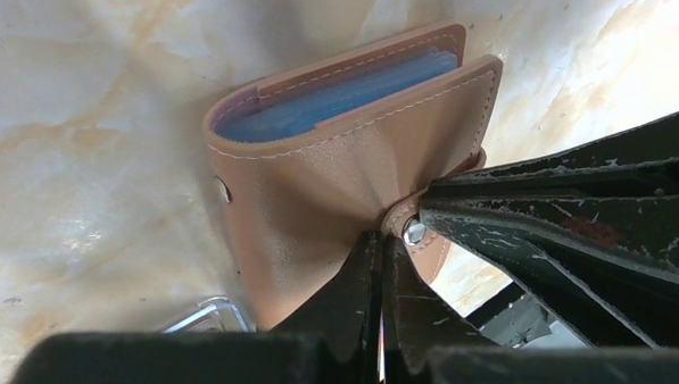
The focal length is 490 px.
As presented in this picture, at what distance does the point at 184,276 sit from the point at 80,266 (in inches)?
1.14

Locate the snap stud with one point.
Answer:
(412, 234)

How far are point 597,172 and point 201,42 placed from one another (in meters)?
0.085

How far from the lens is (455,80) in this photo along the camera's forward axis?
0.118 m

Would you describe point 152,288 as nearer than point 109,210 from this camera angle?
No

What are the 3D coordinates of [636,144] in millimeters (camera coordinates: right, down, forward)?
(61, -10, 95)

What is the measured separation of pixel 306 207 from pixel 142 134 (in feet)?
0.130

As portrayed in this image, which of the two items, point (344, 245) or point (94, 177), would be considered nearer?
point (94, 177)

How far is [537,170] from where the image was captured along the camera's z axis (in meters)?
0.113

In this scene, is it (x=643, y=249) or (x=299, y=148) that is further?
(x=299, y=148)

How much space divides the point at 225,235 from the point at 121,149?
0.043m

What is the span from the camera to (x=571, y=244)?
97 mm

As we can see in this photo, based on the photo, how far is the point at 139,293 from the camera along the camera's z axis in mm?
138

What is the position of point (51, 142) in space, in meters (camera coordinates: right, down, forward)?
(-0.054, -0.009, 0.097)

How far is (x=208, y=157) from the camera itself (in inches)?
4.65

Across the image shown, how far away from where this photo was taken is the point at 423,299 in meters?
0.092

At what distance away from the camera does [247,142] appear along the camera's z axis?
10.7 centimetres

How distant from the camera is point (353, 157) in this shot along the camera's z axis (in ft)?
0.380
